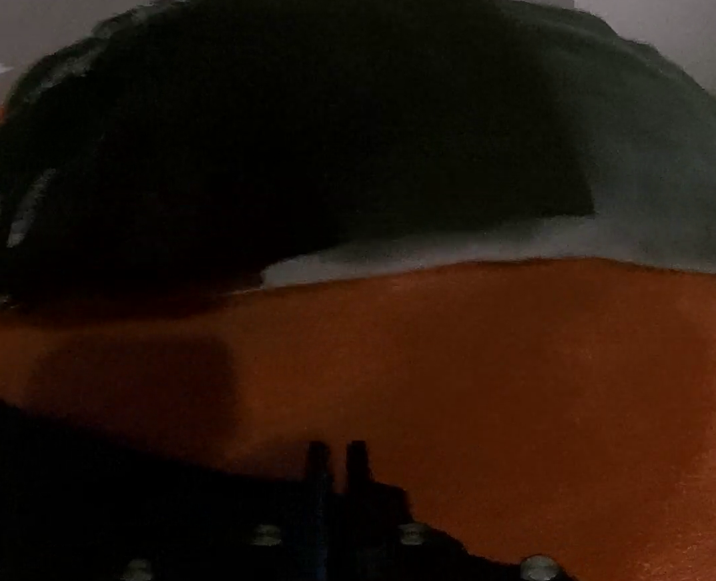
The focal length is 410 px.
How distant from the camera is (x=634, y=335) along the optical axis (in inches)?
6.33

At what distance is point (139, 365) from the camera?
14.7 cm

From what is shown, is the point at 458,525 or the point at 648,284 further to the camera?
the point at 648,284

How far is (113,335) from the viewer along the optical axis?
0.153m

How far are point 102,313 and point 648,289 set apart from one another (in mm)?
262

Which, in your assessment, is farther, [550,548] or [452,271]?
[452,271]

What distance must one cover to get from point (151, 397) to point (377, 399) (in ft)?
0.288

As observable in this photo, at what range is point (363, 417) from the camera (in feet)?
0.469

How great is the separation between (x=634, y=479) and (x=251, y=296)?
180mm

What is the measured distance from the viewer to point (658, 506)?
0.125 m

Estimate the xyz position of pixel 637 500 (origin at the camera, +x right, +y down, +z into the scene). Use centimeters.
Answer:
(12.1, 8.3, 12.7)

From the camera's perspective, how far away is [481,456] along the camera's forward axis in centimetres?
13.7

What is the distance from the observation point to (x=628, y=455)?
136 mm

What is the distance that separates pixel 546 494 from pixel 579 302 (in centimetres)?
8.5

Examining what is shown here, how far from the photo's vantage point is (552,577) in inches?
2.50

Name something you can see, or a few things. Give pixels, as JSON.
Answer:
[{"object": "black garment", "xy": [5, 495]}]

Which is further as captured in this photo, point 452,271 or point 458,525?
point 452,271

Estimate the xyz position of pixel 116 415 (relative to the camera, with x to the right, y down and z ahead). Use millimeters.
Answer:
(-96, 47, 137)
